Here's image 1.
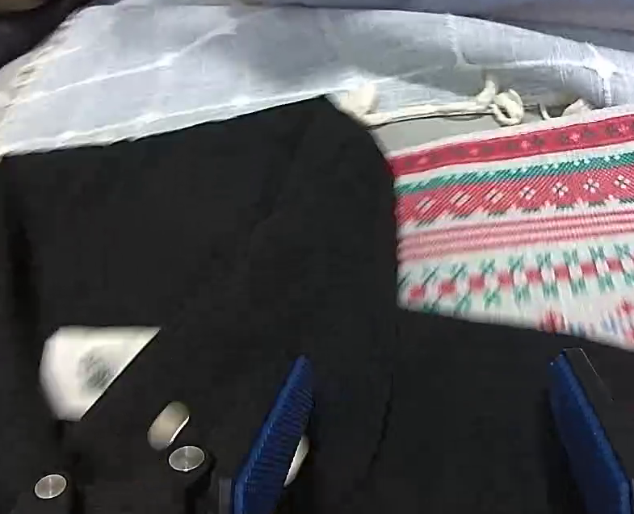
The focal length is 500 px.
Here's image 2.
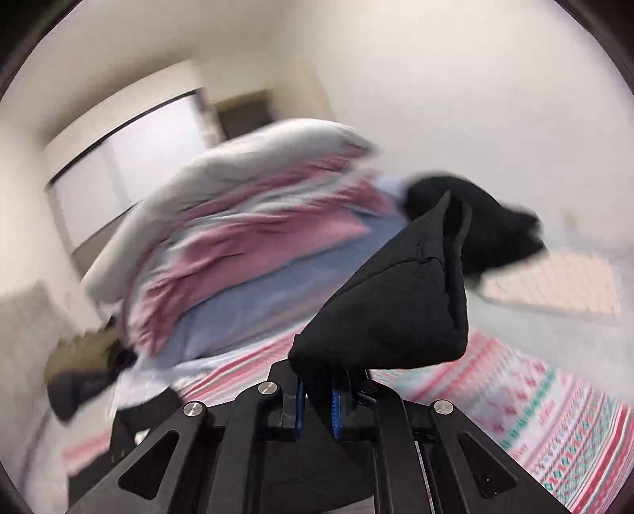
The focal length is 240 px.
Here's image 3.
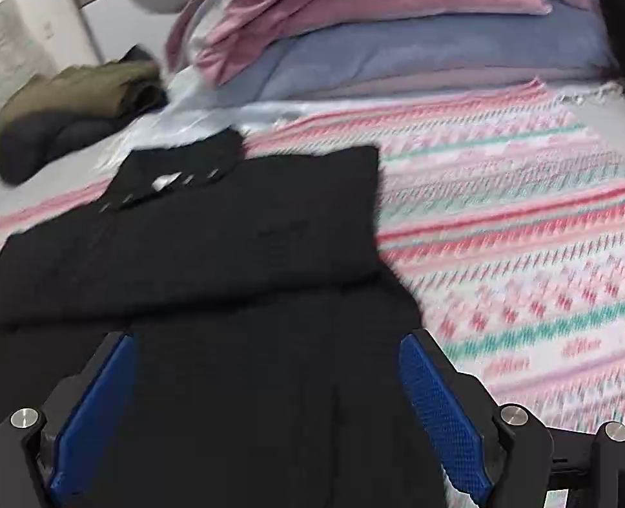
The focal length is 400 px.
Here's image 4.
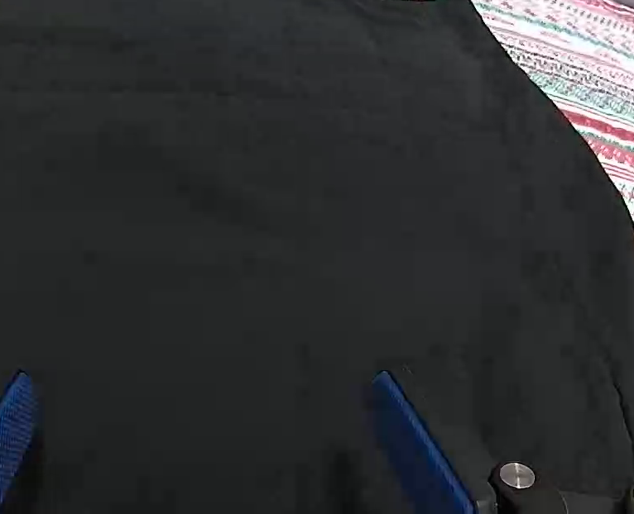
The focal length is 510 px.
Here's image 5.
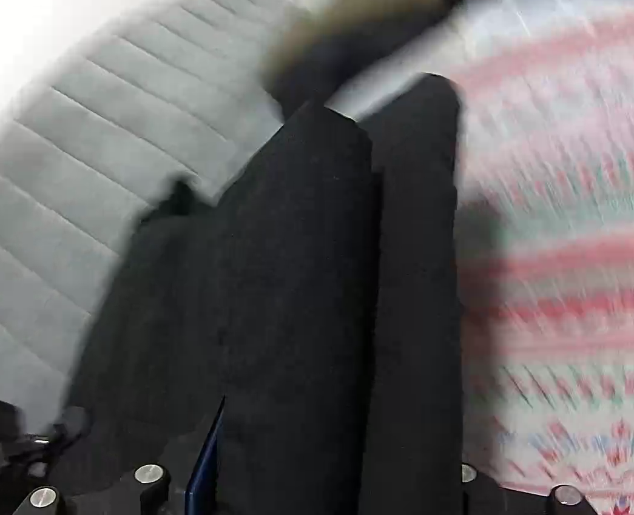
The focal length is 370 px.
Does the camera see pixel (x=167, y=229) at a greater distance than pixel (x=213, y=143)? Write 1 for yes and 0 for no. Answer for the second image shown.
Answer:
0
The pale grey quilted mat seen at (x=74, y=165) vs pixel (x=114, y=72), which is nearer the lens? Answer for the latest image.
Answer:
the pale grey quilted mat seen at (x=74, y=165)
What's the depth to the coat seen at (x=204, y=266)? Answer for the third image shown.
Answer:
about 40.3 centimetres
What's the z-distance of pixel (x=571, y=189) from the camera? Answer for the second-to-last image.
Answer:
about 26.2 centimetres
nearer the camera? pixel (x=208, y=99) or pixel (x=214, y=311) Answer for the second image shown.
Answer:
pixel (x=214, y=311)
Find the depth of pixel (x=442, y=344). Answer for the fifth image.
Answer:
about 9.1 centimetres
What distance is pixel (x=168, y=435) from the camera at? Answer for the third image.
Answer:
about 26.5 centimetres
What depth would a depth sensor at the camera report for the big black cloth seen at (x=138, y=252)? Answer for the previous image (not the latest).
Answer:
about 18.7 centimetres
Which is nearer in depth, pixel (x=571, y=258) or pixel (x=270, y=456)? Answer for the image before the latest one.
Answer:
pixel (x=270, y=456)
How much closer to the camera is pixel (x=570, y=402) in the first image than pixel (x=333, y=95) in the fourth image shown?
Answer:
16.7 centimetres
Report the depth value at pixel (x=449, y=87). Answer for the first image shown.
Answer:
about 22.7 centimetres
